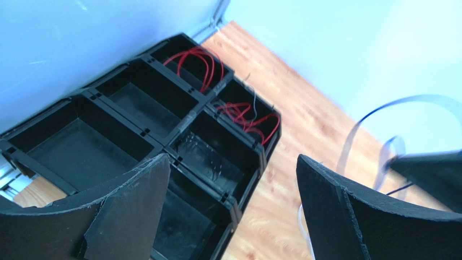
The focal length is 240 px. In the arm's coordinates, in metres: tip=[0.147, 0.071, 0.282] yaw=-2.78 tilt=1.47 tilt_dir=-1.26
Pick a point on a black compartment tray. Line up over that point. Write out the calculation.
Black compartment tray: pixel (197, 223)
Where the gripper would land: (153, 233)
Error right in the image: about 0.069 m
Error up in the image: about 0.023 m
Image right, in the arm's axes = (cos(yaw), sin(yaw)) = (cos(-2.78), sin(-2.78)) = (-0.935, -0.354)
Image up, in the arm's axes = (-sin(yaw), cos(yaw)) = (0.354, -0.935)
Move = error right * image right + error up * image up = 0.069 * (-0.935, -0.354) + 0.023 * (0.354, -0.935) = (-0.056, -0.046) m
New position = tip + move = (0.147, 0.071) + (-0.056, -0.046) = (0.091, 0.025) m
Length of the move = sqrt((-0.056)^2 + (-0.046)^2) = 0.072 m
Lined up to begin with (within 0.02 m)? 0.072 >= 0.02, so no
